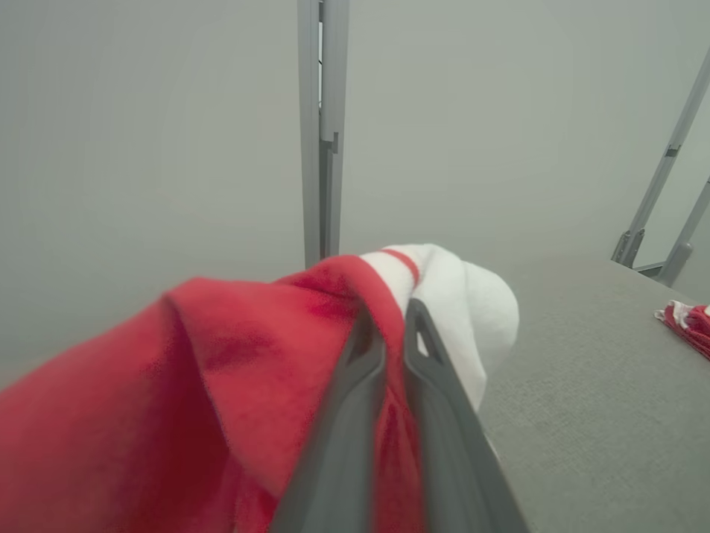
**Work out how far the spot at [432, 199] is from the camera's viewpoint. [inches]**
29.4 in.

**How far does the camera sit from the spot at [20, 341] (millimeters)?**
582 mm.

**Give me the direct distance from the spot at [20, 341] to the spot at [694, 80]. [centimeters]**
152.3 cm.

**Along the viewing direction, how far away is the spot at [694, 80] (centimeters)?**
83.2 cm.

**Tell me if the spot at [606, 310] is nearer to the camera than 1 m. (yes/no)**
Yes.

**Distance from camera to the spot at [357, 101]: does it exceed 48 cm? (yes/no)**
Yes.

